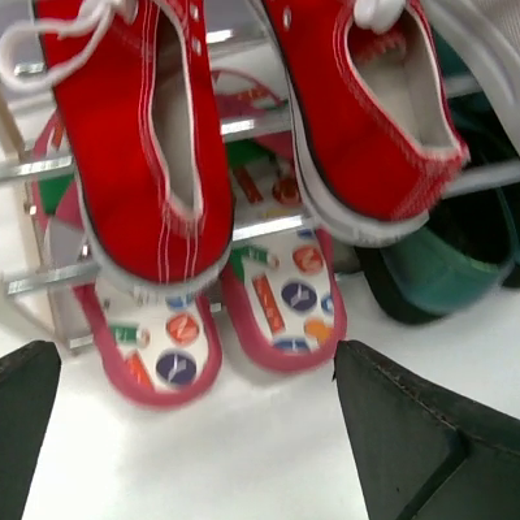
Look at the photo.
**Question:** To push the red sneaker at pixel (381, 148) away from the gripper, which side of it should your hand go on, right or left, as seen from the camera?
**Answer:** Left.

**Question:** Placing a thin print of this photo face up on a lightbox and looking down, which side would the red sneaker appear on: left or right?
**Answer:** Right.

